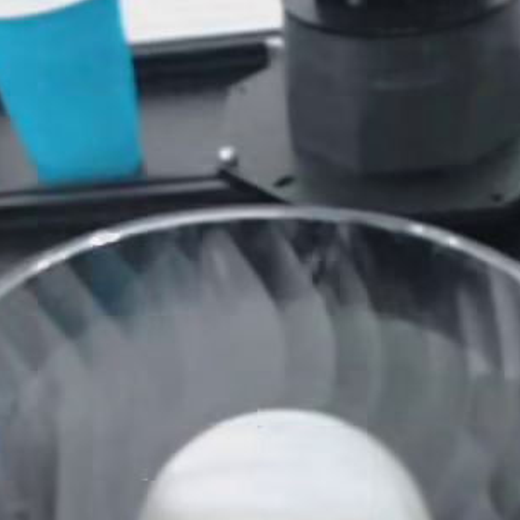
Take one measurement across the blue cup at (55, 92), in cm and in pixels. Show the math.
Real size ≈ 7.2 cm
Edge pixels: (3, 104), (132, 75)
Size in pixels = √((132 - 3)² + (104 - 75)²) = 132 px
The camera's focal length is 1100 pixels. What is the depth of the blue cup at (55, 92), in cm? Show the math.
Depth = focal length × real size / size in pixels = 1100 × 7.2 / 132 = 60.0 cm
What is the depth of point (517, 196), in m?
0.53
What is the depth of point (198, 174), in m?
0.59
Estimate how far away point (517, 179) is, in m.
0.54
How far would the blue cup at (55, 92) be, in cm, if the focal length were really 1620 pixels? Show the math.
Depth = focal length × real size / size in pixels = 1620 × 7.2 / 132 = 88.4 cm
